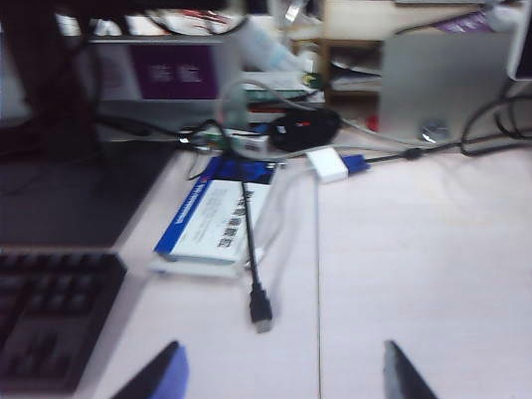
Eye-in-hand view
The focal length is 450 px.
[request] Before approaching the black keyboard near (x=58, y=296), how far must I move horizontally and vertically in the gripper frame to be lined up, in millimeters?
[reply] The sideways and vertical offset from the gripper's axis to the black keyboard near (x=58, y=296) is 236 mm left and 215 mm down.
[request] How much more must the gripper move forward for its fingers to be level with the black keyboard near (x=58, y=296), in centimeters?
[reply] Moving straight along its axis, the tool tip reaches the level of the black keyboard near (x=58, y=296) after 23.9 cm.
